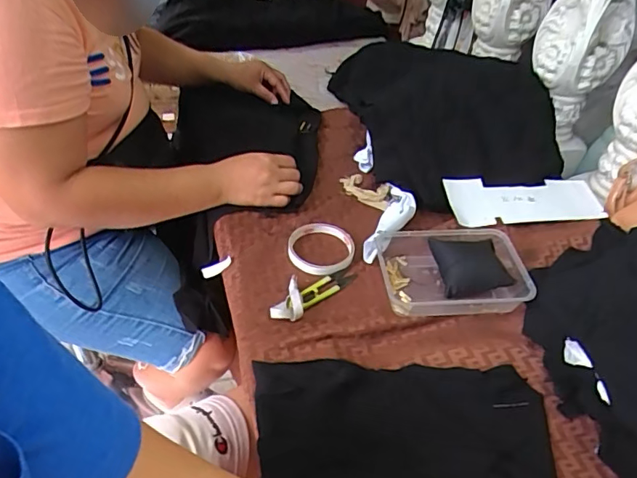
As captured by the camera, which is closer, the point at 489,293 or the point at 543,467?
the point at 543,467

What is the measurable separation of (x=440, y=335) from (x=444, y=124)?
37.7 cm

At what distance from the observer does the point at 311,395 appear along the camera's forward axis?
1.589 feet

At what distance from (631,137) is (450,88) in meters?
0.27

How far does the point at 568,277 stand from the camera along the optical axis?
59.1cm

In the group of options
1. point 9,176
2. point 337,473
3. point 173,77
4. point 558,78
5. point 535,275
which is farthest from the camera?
point 173,77

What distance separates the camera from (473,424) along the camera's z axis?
493mm

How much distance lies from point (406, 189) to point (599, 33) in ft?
1.34

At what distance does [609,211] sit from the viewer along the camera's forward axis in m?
0.74

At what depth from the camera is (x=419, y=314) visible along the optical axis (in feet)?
1.89

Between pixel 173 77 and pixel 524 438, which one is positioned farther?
pixel 173 77

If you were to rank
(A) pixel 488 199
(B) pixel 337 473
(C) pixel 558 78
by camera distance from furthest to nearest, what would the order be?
(C) pixel 558 78 → (A) pixel 488 199 → (B) pixel 337 473

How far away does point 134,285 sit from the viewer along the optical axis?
30.21 inches

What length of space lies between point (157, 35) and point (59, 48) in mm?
403

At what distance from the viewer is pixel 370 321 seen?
1.857ft

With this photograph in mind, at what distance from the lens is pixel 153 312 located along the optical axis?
772mm

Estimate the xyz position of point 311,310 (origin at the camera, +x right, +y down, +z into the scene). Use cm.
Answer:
(-0.8, 8.3, 57.4)

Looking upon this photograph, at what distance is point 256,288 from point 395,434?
0.23 meters

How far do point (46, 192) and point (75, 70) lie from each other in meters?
0.14

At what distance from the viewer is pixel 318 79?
3.435 ft

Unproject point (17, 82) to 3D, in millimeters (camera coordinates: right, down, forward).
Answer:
(-314, -163, 522)

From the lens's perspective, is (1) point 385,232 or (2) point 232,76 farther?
(2) point 232,76

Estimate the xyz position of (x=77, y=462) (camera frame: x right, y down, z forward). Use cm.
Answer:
(-12.0, 11.1, 24.6)
